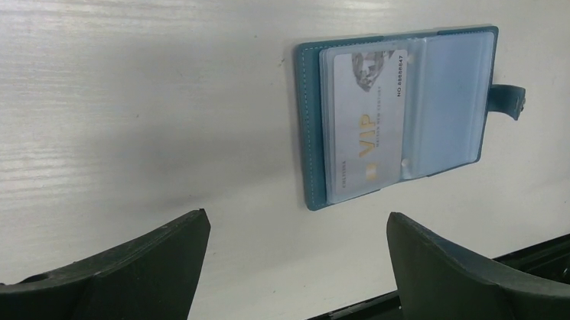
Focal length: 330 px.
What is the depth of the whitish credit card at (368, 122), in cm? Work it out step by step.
Actual size: about 8.9 cm
Opposite edges: (367, 192), (370, 52)
Size in the image = sqrt((370 - 367)^2 + (192 - 52)^2) = 140 px
Distance from the camera = focal length * actual size / size in the image = 330 * 8.9 / 140 = 21.0 cm
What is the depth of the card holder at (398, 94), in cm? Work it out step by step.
Actual size: about 9.9 cm
Opposite edges: (404, 34), (418, 177)
Size in the image = sqrt((418 - 404)^2 + (177 - 34)^2) = 144 px
Distance from the camera = focal length * actual size / size in the image = 330 * 9.9 / 144 = 22.7 cm
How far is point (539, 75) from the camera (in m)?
0.28
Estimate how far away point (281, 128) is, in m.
0.20
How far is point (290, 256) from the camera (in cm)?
23.4
